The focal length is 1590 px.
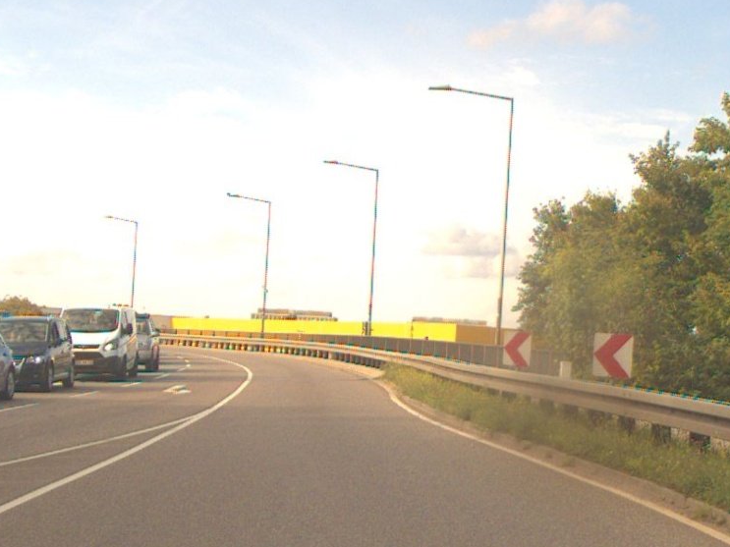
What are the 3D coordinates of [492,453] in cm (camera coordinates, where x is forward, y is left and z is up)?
(1910, -154, -207)

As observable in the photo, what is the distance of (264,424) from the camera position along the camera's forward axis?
81.0ft

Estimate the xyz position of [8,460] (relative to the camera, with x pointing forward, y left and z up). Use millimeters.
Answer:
(17545, 3940, -1969)

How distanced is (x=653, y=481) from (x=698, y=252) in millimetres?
29249

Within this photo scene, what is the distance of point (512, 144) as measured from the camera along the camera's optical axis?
49993 mm

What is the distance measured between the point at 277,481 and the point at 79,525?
364 cm

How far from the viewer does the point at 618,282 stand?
34409 mm

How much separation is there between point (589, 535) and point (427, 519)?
1.44 metres

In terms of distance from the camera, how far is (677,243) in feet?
146

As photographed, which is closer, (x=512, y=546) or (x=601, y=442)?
(x=512, y=546)

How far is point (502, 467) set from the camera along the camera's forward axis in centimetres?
1704

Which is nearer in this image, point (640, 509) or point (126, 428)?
point (640, 509)

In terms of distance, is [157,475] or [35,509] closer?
[35,509]

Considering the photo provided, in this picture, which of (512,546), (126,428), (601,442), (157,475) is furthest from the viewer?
(126,428)

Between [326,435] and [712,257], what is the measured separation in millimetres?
23565

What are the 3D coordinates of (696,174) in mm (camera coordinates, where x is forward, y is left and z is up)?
(46627, -9746, 2788)

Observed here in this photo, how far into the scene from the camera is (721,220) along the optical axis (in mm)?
43869

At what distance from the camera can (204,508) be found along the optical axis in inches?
516

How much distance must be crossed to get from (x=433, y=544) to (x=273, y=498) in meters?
3.15

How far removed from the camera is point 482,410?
925 inches

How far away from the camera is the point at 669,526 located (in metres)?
12.0

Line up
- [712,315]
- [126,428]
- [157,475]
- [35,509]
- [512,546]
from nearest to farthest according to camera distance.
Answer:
[512,546] < [35,509] < [157,475] < [126,428] < [712,315]

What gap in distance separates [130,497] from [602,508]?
4070 millimetres
